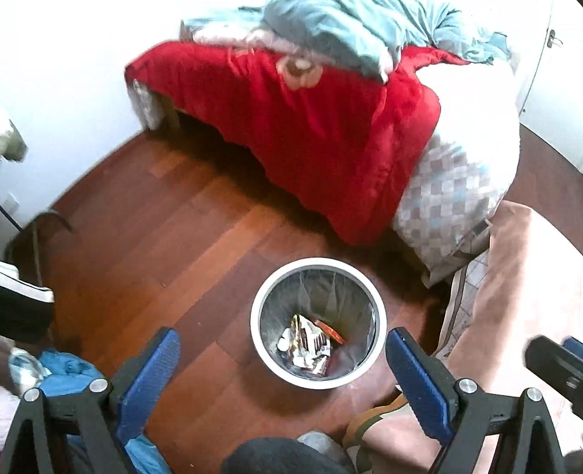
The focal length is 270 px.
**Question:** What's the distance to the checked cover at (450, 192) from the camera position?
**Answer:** around 0.487 meters

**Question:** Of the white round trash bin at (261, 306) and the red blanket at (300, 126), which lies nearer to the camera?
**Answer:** the white round trash bin

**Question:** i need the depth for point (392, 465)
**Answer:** around 0.252 meters

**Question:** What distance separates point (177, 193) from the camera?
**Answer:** around 1.006 meters

